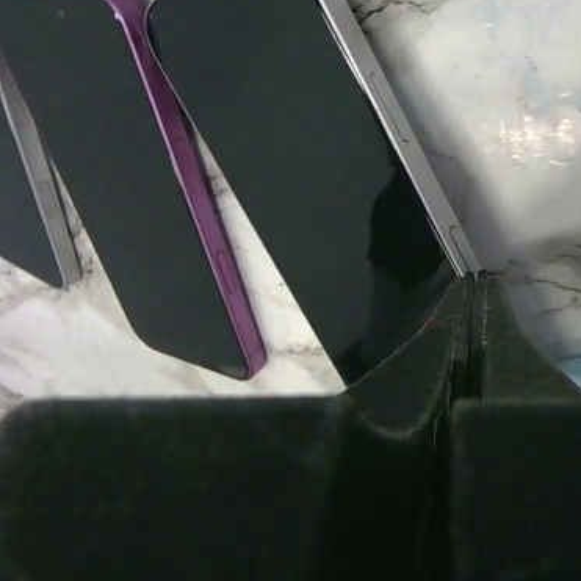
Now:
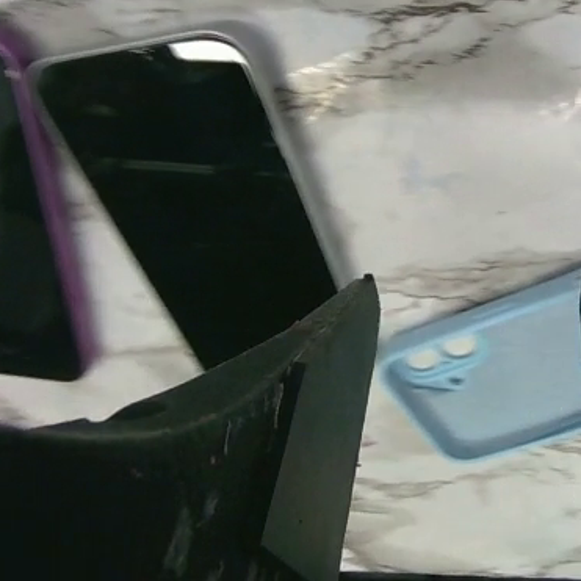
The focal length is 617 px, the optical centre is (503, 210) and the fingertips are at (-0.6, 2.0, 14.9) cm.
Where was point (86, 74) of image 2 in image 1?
[179, 5]
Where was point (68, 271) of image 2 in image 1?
[218, 255]
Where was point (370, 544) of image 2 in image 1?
out of view
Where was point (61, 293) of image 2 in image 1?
[216, 280]
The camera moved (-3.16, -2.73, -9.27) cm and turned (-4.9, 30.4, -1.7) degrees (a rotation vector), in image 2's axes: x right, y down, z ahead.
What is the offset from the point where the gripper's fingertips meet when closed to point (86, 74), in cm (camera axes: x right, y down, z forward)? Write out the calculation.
Match in image 1: (179, 5)
Lens distortion: small
Without the rotation = (179, 5) rotated by (4.9, -30.4, 1.7) degrees = (-517, -249)
Parallax in x = -517 - 86 = -603 px
Pixels from centre = -517 - 503 = -1020 px
Depth = (focal length * move right - pixels from centre * move ahead) / parallax = (617 * (-3.16) - (-1020) * (-9.27)) / (-603) = (-1949.72 - 9455.4) / (-603) = -11405.12 / (-603) = 18.9 cm
Right of the camera: about -13.0 cm
Down from the camera: about -4.2 cm
From the fingertips = (right, down, depth) - fingertips = (-13.0, -4.2, 18.9) - (-0.6, 2.0, 14.9) = (-12.4, -6.2, 4.0) cm
If I closed now, would that point be between the fingertips? no
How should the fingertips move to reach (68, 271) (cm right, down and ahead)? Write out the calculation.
Match in image 1: (218, 255)
Lens distortion: small
Without the rotation = (218, 255) rotated by (4.9, -30.4, 1.7) degrees = (-384, 191)
Parallax in x = -384 - 68 = -452 px
Pixels from centre = -384 - 503 = -887 px
Depth = (focal length * move right - pixels from centre * move ahead) / parallax = (617 * (-3.16) - (-887) * (-9.27)) / (-452) = (-1949.72 - 8222.49) / (-452) = -10172.21 / (-452) = 22.5 cm
Right of the camera: about -16.1 cm
Down from the camera: about 2.3 cm
From the fingertips = (right, down, depth) - fingertips = (-16.1, 2.3, 22.5) - (-0.6, 2.0, 14.9) = (-15.5, 0.3, 7.6) cm
If I closed now, would that point be between the fingertips? no
